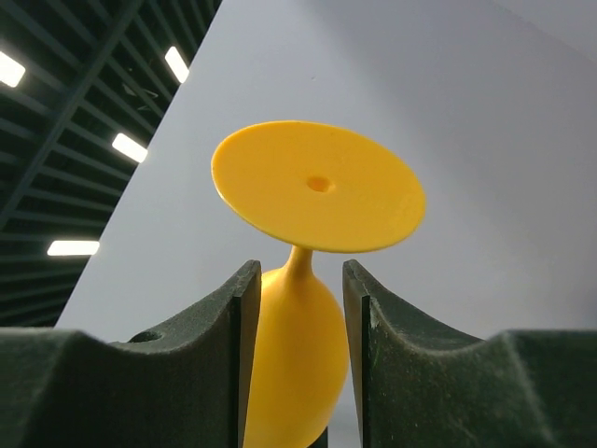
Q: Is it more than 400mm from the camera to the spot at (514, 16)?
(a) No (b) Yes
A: b
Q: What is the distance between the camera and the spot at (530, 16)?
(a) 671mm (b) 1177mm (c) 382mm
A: a
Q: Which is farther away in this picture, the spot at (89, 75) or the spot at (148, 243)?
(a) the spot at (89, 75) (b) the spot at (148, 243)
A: a
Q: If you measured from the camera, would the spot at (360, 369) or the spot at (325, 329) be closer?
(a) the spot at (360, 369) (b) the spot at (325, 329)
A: a
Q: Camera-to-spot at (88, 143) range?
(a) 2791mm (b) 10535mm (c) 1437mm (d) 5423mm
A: a
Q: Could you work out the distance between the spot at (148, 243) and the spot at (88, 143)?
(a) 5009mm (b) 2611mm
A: b
